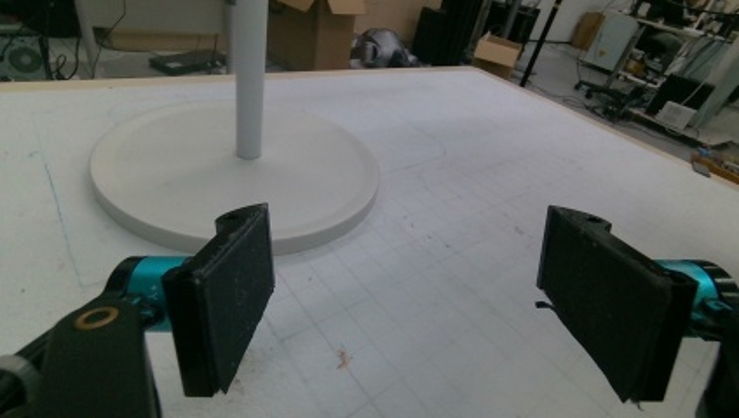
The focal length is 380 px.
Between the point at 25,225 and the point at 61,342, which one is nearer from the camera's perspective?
the point at 61,342

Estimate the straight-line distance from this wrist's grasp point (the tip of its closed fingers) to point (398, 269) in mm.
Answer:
134

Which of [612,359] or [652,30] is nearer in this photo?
[612,359]

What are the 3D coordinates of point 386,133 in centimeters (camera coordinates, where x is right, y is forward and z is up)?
(1.8, 40.9, 8.2)

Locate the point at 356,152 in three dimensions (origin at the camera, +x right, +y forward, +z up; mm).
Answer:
(-12, 336, 50)

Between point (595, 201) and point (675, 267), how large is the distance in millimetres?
343

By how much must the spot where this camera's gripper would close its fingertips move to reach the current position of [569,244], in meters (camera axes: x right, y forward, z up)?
(0.038, -0.023, -0.001)

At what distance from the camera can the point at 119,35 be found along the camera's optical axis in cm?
207.4

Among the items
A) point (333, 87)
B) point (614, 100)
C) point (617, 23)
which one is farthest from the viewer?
point (617, 23)

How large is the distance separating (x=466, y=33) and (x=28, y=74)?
2445 millimetres

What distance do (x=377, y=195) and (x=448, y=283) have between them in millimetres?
97

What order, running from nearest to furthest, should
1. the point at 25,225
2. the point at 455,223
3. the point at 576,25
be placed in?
1. the point at 25,225
2. the point at 455,223
3. the point at 576,25

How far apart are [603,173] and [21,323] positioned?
0.516 m

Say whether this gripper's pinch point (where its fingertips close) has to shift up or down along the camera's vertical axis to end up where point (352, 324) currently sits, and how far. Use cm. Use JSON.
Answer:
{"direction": "down", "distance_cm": 5.5}

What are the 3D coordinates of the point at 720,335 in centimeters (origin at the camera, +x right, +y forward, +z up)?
(6.1, 6.6, -2.2)

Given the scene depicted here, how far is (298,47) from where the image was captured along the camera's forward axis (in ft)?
7.268

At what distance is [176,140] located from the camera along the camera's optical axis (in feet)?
0.974

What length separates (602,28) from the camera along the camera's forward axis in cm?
340.4

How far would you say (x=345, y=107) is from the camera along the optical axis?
0.445 metres

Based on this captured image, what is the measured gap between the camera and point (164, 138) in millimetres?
295

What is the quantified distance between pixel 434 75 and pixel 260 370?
1.872 ft

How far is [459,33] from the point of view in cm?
266.7

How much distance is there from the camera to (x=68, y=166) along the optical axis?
0.863 ft

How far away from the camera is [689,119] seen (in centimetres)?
263.7

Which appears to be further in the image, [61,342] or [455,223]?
[455,223]

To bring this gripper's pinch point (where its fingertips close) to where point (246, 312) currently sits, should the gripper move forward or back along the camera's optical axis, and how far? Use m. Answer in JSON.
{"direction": "back", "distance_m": 0.031}

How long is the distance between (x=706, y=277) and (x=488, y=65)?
8.593ft
